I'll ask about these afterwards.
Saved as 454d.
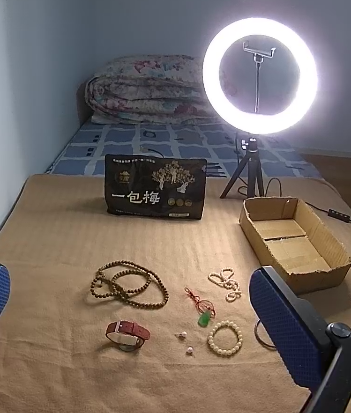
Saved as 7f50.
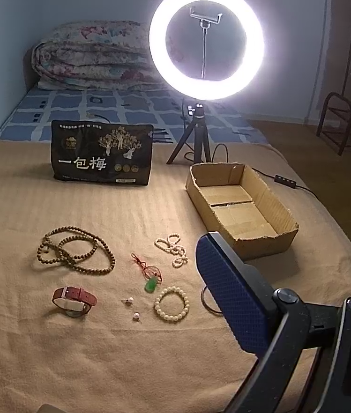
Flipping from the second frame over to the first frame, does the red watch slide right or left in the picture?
right
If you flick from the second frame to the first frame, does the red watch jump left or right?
right
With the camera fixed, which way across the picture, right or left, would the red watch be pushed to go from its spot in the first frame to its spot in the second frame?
left
